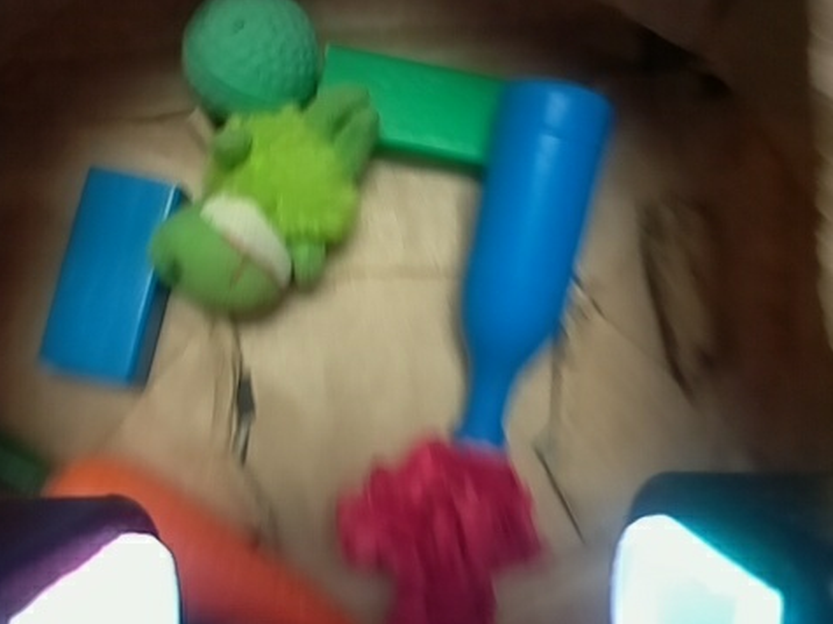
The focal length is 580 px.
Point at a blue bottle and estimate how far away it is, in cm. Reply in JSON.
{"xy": [528, 232], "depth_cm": 16.5}
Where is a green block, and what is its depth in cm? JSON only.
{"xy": [416, 100], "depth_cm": 18.2}
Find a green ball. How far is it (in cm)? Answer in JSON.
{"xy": [249, 48], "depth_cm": 15.8}
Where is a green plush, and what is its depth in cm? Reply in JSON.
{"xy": [267, 214], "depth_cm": 16.1}
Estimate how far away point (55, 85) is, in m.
0.181
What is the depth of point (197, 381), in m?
0.179
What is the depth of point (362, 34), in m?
0.188
